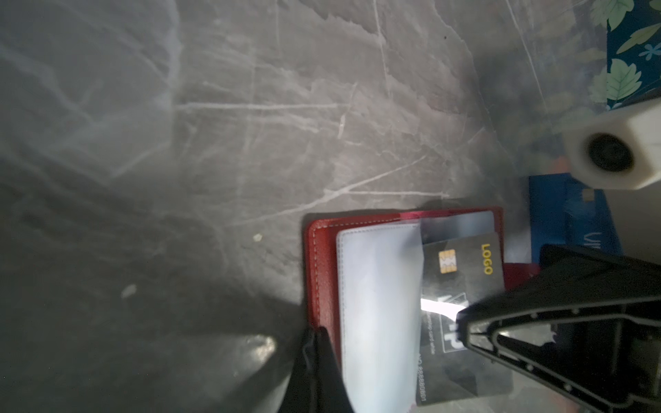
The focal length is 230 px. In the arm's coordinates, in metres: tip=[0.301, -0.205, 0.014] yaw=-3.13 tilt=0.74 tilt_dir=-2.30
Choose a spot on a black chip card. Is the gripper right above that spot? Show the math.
Black chip card: at (461, 272)
Going straight down, the gripper lands at: (318, 333)
Gap right in the picture ≈ 0.075 m
Gap up in the picture ≈ 0.019 m
Picture right, in the arm's axes = (cos(yaw), sin(yaw)) = (cos(-3.13), sin(-3.13)) = (-1.000, -0.012)
Picture up, in the arm's axes = (-sin(yaw), cos(yaw)) = (0.012, -1.000)
Move = gap right × picture right + gap up × picture up = 0.075 × (-1.000, -0.012) + 0.019 × (0.012, -1.000) = (-0.075, -0.020) m
Goal = tip + move = (0.301, -0.205) + (-0.075, -0.020) = (0.226, -0.225) m
Distance to move = √((-0.075)² + (-0.020)²) = 0.078 m
Lined up (within 0.02 m)? 0.078 ≥ 0.02, so no
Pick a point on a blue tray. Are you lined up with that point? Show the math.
Blue tray: at (558, 213)
Going straight down, the gripper lands at: (318, 333)
Gap right in the picture ≈ 0.253 m
Gap up in the picture ≈ 0.049 m
Picture right, in the arm's axes = (cos(yaw), sin(yaw)) = (cos(-3.13), sin(-3.13)) = (-1.000, -0.012)
Picture up, in the arm's axes = (-sin(yaw), cos(yaw)) = (0.012, -1.000)
Move = gap right × picture right + gap up × picture up = 0.253 × (-1.000, -0.012) + 0.049 × (0.012, -1.000) = (-0.252, -0.052) m
Goal = tip + move = (0.301, -0.205) + (-0.252, -0.052) = (0.049, -0.257) m
Distance to move = √((-0.252)² + (-0.052)²) = 0.257 m
Lined up (within 0.02 m)? 0.257 ≥ 0.02, so no
